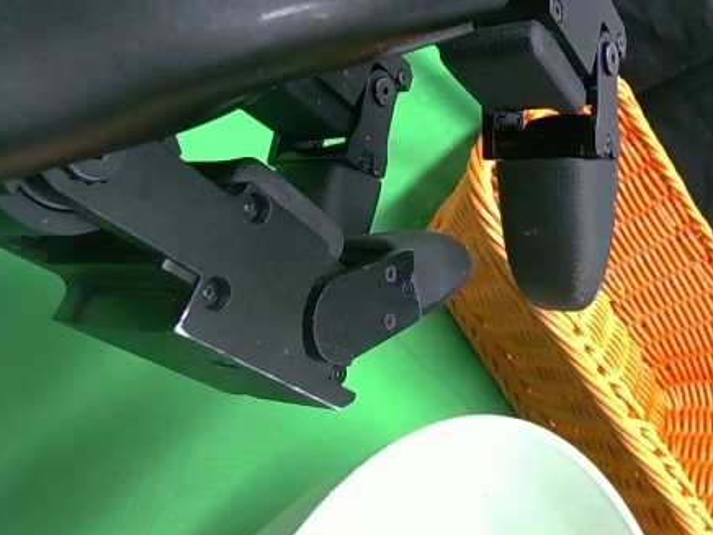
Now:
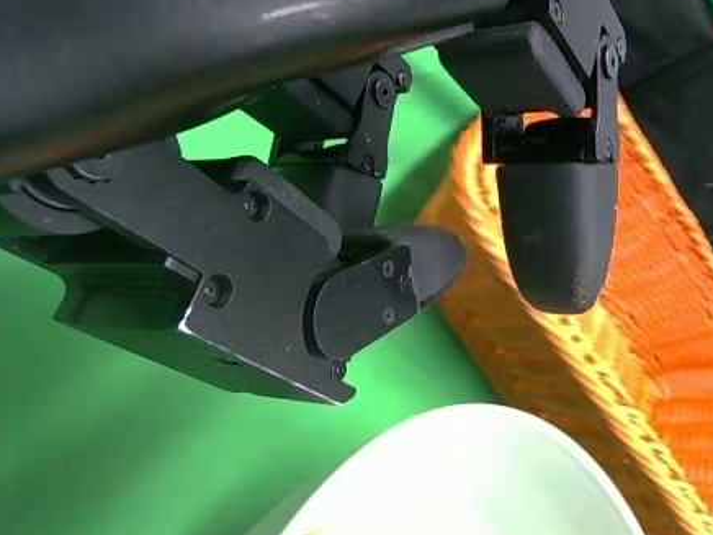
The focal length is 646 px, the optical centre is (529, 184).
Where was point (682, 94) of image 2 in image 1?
[700, 100]
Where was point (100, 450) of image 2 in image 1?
[104, 449]
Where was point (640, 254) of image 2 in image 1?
[653, 262]
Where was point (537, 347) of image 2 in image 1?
[548, 355]
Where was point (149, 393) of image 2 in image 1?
[155, 392]
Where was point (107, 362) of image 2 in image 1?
[113, 359]
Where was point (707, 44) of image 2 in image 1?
out of view
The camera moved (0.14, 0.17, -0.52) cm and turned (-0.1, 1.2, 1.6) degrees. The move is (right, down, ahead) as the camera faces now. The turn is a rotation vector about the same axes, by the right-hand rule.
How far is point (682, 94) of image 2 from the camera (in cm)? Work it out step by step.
Same point in image 1: (700, 100)
Lens distortion: small
Without the rotation = (700, 100) rotated by (0.1, -1.2, -1.6) degrees = (683, 95)
Parallax in x = 683 - 682 = 1 px, too small to triangulate
Depth ≈ 83.7 cm
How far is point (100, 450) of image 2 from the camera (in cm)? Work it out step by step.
Same point in image 1: (104, 449)
Lens distortion: too large to triangulate
Depth ≈ 20.1 cm
